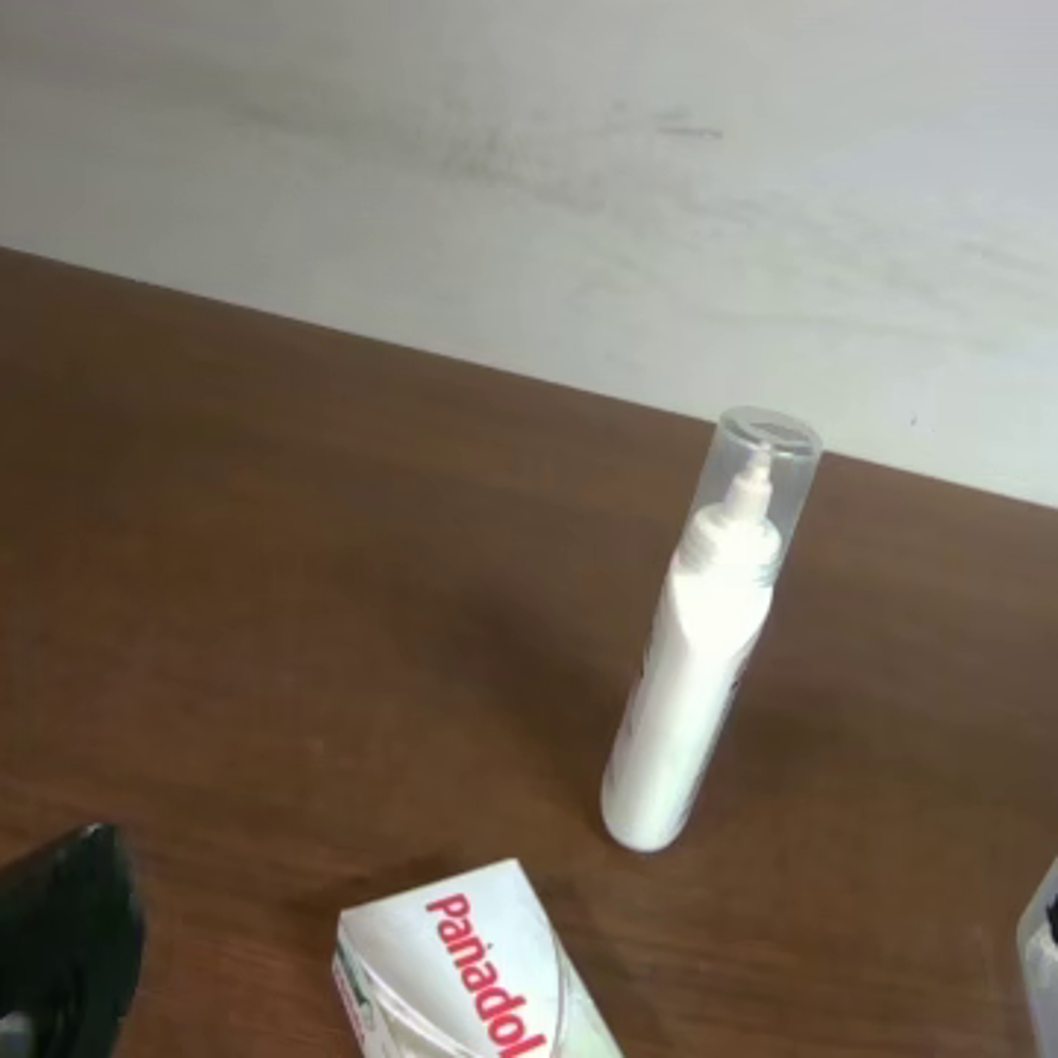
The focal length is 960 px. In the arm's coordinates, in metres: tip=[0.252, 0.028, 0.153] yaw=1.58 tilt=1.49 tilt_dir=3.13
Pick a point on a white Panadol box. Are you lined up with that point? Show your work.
White Panadol box: pixel (459, 980)
Going straight down, the gripper lands: below the image
Error right in the image ≈ -0.006 m
Error up in the image ≈ 0.076 m
Image right, in the arm's axes = (cos(yaw), sin(yaw)) = (cos(1.58), sin(1.58)) = (-0.009, 1.000)
Image up, in the arm's axes = (-sin(yaw), cos(yaw)) = (-1.000, -0.009)
Move = error right × image right + error up × image up = -0.006 × (-0.009, 1.000) + 0.076 × (-1.000, -0.009) = (-0.076, -0.007) m
Target = tip + move = (0.252, 0.028) + (-0.076, -0.007) = (0.176, 0.021) m
Length of the move = √((-0.076)² + (-0.007)²) = 0.076 m
Lined up (within 0.02 m)? 0.076 ≥ 0.02, so no
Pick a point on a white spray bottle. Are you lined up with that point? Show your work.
White spray bottle: pixel (765, 451)
Going straight down, the gripper lands: below the image
Error right in the image ≈ 0.049 m
Error up in the image ≈ 0.167 m
Image right, in the arm's axes = (cos(yaw), sin(yaw)) = (cos(1.58), sin(1.58)) = (-0.009, 1.000)
Image up, in the arm's axes = (-sin(yaw), cos(yaw)) = (-1.000, -0.009)
Move = error right × image right + error up × image up = 0.049 × (-0.009, 1.000) + 0.167 × (-1.000, -0.009) = (-0.167, 0.047) m
Target = tip + move = (0.252, 0.028) + (-0.167, 0.047) = (0.085, 0.075) m
Length of the move = √((-0.167)² + 0.047²) = 0.173 m
Lined up (within 0.02 m)? 0.173 ≥ 0.02, so no
